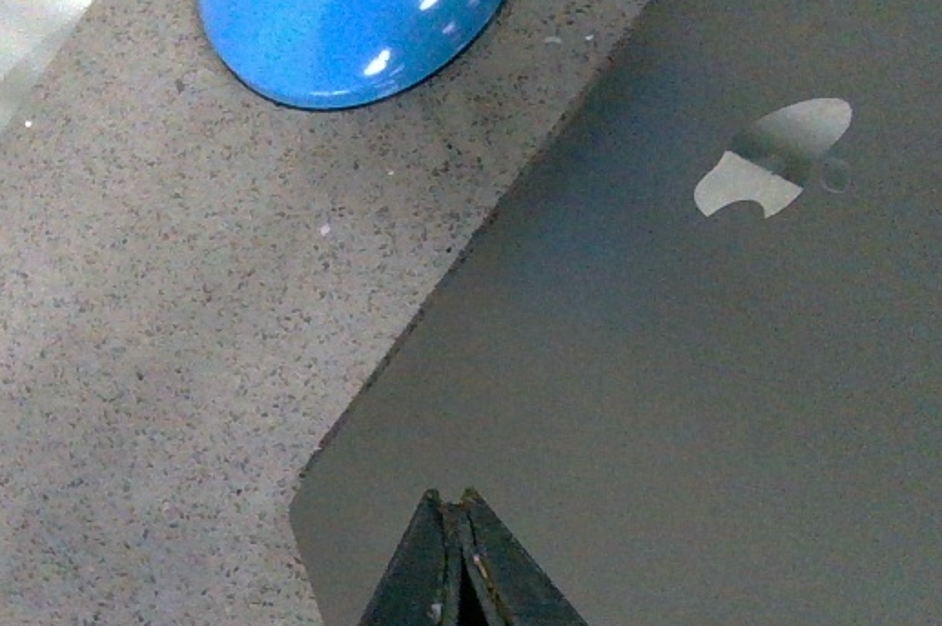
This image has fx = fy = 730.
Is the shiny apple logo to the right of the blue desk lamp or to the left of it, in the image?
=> Right
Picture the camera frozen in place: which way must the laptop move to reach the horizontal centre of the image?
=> Left
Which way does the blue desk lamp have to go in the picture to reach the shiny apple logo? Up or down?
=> Down
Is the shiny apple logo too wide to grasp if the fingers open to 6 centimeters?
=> Nope
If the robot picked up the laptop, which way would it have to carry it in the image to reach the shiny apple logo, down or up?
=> Up
